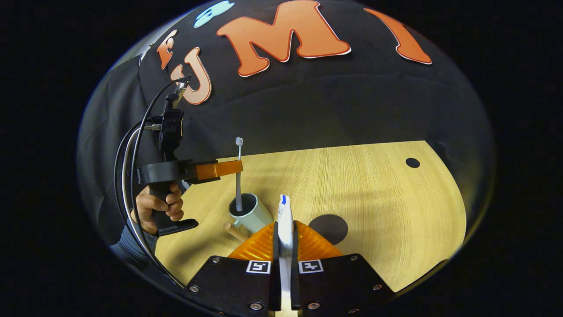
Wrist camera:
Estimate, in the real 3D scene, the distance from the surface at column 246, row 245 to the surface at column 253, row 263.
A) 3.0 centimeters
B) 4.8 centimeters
A)
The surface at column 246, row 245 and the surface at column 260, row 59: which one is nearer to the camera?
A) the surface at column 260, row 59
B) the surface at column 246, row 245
B)
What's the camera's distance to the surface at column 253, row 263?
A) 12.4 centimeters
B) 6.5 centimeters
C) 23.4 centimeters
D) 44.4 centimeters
B)
